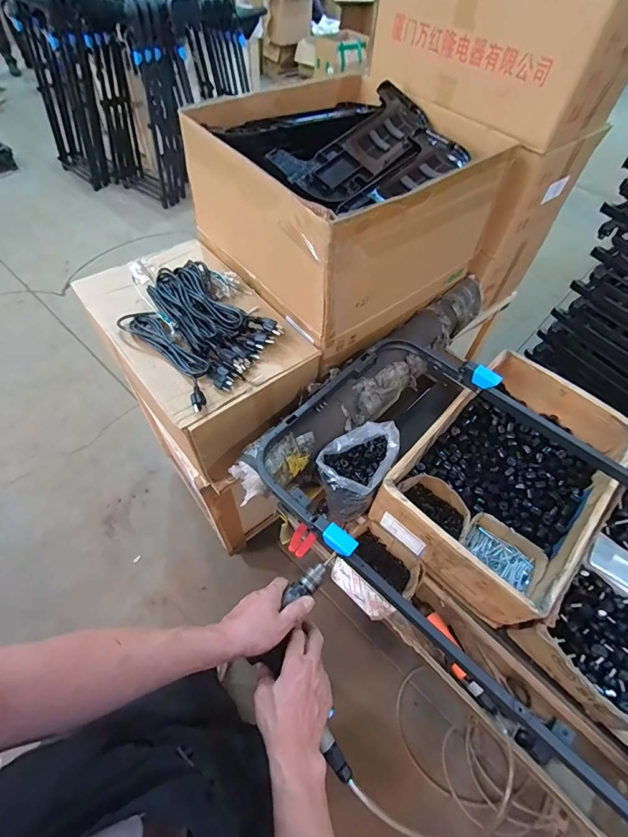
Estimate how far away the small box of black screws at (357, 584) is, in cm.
81.3
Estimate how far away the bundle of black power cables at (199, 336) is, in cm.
87.3
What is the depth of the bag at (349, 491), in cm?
88.6
